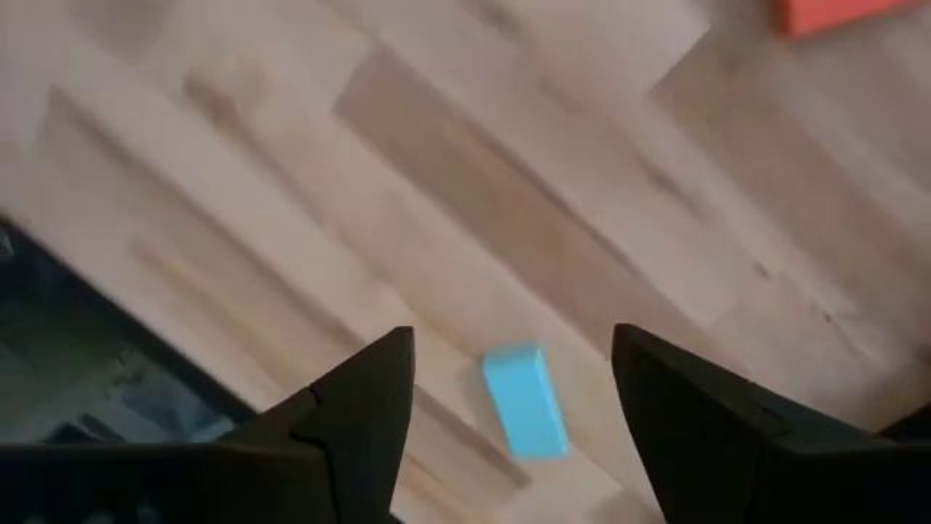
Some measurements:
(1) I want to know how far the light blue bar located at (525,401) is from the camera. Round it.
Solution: 25 centimetres
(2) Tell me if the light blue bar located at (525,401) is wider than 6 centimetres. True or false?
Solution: false
